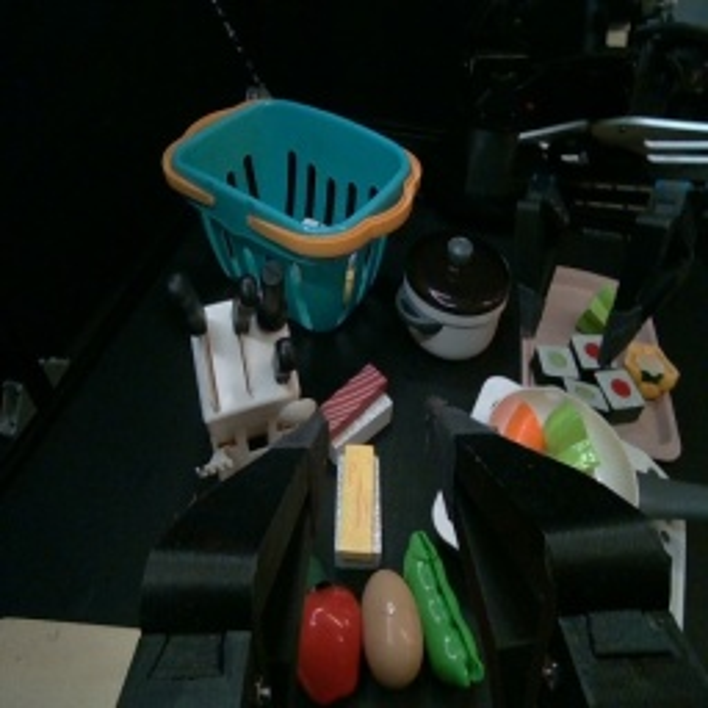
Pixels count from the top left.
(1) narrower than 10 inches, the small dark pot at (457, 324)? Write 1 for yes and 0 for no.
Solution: 1
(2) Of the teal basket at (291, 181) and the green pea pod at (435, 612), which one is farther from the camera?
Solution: teal basket
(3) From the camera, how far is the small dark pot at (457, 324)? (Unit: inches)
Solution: 18.4
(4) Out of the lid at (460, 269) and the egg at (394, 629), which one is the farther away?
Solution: lid
